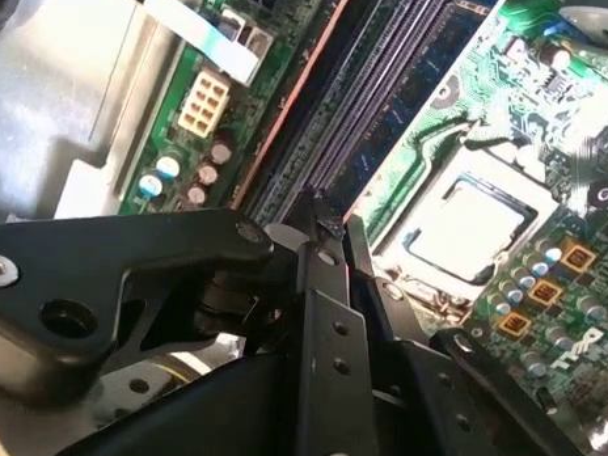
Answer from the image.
**Question:** Is it the case that point (541,47) lies farther from the camera than point (261,265)? True or false?
**Answer:** true

**Question:** Could you check if point (578,189) is closer to the camera than 30 centimetres? True or false?
**Answer:** true

**Question:** Estimate how far point (29,75) lies from point (229,68) in the physical scene.
**Answer:** ~8.8 centimetres

**Question:** Say whether point (229,68) is located less than 8.1 centimetres from the camera that shot this. True or false?
**Answer:** false

**Question:** distance from camera to point (227,135)?
**Answer:** ~17.4 centimetres

**Question:** From the camera, how far is point (535,421)?
**Answer:** ~9.8 centimetres

